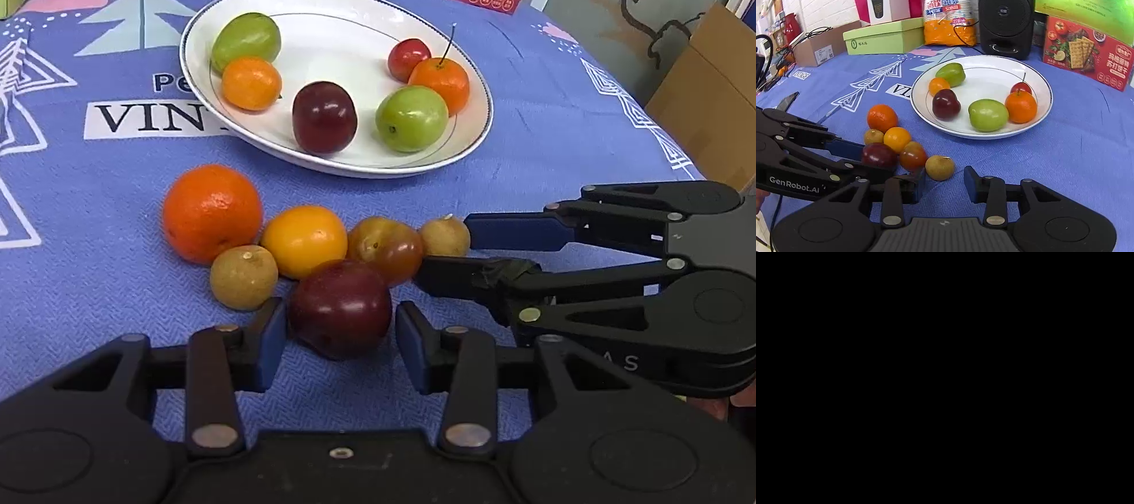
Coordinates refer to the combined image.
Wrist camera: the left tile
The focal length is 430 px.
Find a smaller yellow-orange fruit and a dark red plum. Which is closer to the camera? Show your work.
Smaller yellow-orange fruit: at (305, 241), depth ≈ 16.4 cm
Dark red plum: at (340, 310), depth ≈ 13.8 cm
Comparison: 13.8 < 16.4
Closer to the camera: dark red plum
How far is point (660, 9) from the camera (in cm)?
73.2
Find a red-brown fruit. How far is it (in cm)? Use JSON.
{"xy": [386, 249], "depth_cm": 17.0}
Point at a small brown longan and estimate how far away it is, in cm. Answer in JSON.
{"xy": [446, 238], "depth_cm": 18.3}
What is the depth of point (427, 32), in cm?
30.9
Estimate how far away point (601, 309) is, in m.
0.108
